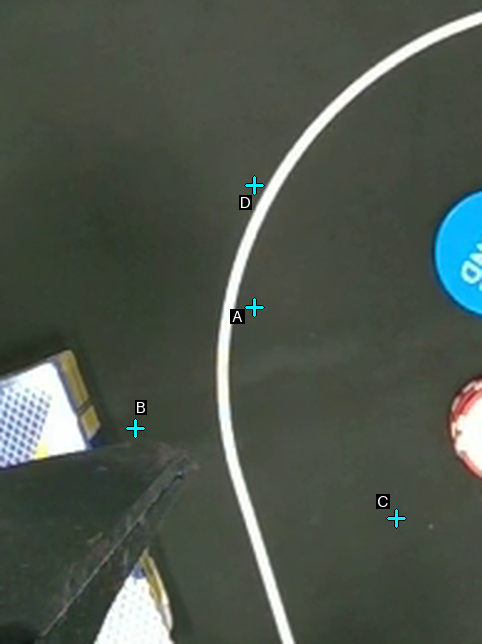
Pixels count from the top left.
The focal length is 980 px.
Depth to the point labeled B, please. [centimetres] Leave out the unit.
39.9
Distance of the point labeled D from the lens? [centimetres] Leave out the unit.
38.3
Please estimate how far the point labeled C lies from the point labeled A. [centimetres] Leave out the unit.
10.3
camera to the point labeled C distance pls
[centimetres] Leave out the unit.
40.0
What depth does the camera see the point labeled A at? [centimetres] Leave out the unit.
39.0
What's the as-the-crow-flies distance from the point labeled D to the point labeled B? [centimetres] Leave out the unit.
10.8
